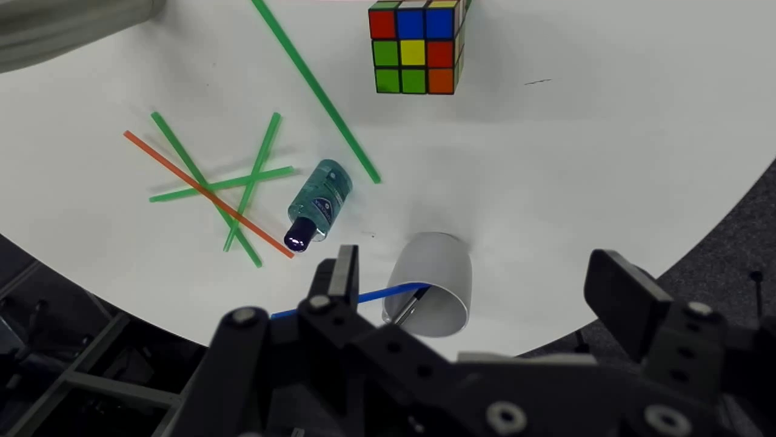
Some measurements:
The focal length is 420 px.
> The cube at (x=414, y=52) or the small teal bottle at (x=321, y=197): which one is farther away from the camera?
the small teal bottle
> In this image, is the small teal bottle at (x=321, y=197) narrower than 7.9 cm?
yes
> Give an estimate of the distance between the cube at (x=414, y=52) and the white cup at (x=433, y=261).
I get 23.9 cm.
